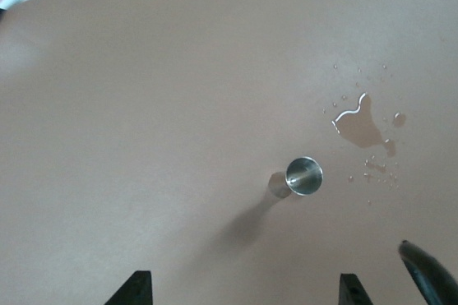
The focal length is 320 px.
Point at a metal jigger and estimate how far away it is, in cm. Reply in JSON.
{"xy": [291, 183], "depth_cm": 40.6}
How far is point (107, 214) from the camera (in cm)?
45.4
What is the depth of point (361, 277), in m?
0.52
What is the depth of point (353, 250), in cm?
51.9
